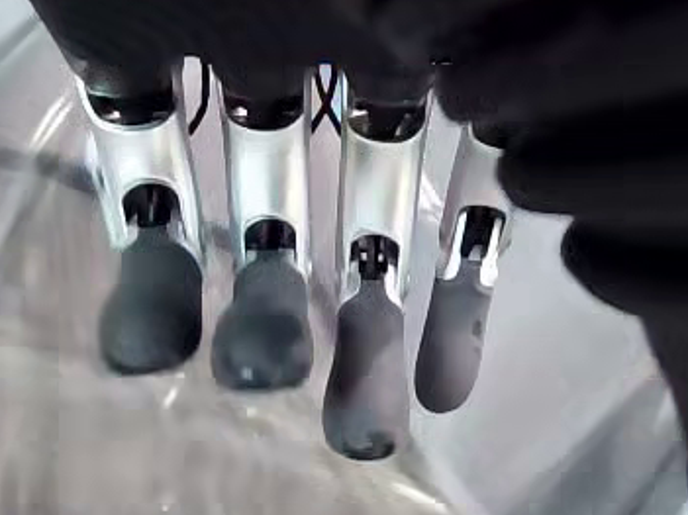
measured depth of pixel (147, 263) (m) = 0.126
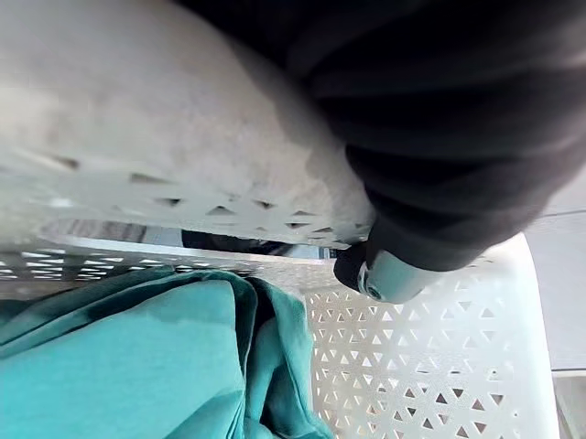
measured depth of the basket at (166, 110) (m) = 0.048
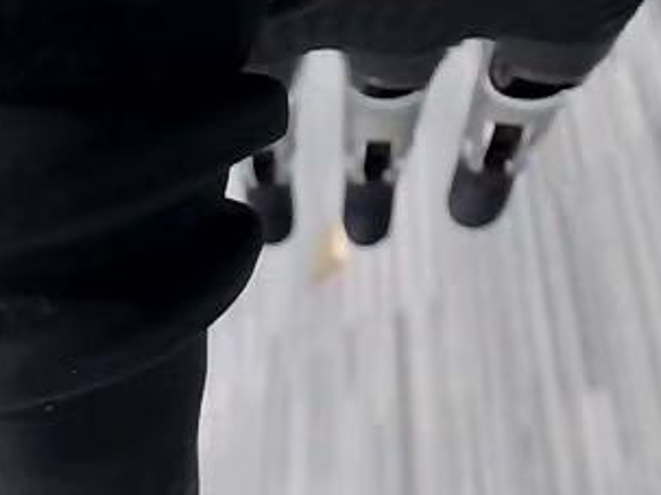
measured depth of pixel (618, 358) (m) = 0.675
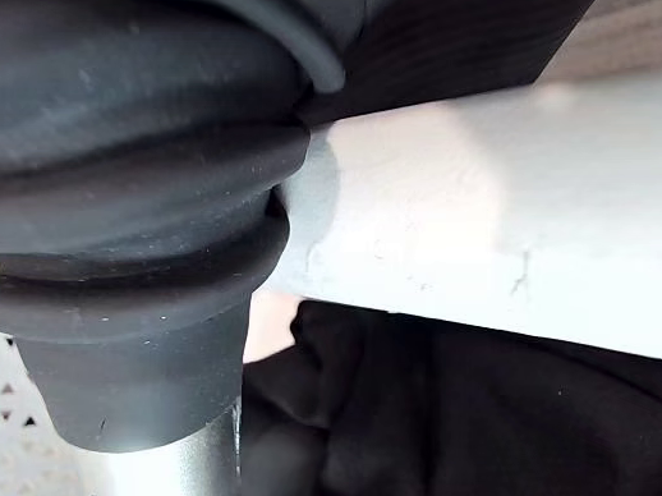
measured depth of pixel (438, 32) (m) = 0.067
